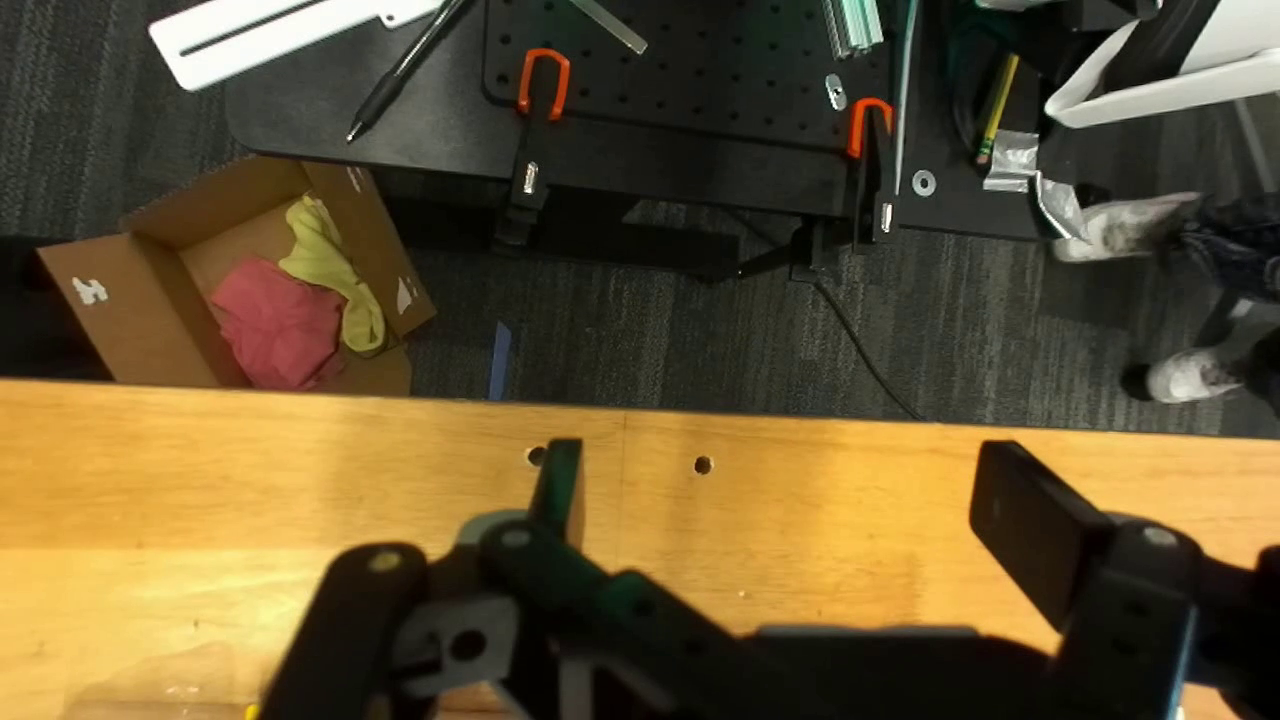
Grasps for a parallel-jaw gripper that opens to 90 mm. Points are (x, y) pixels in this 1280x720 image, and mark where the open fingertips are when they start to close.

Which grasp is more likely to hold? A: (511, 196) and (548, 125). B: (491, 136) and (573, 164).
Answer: B

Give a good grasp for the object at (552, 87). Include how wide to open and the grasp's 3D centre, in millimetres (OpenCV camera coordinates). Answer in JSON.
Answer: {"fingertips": [[489, 154], [569, 167]], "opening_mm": 52, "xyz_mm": [-73, -131, 473]}

